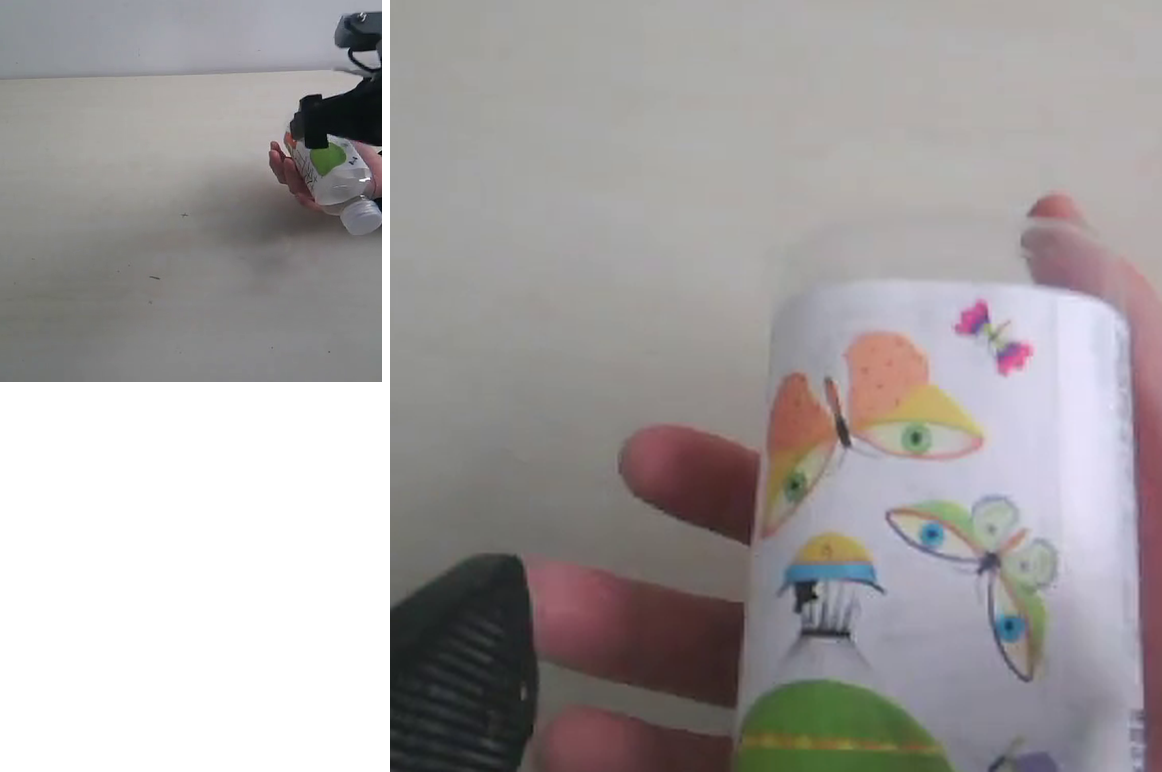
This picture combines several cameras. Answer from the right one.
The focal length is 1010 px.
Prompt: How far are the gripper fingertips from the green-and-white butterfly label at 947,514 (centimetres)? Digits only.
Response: 1.4

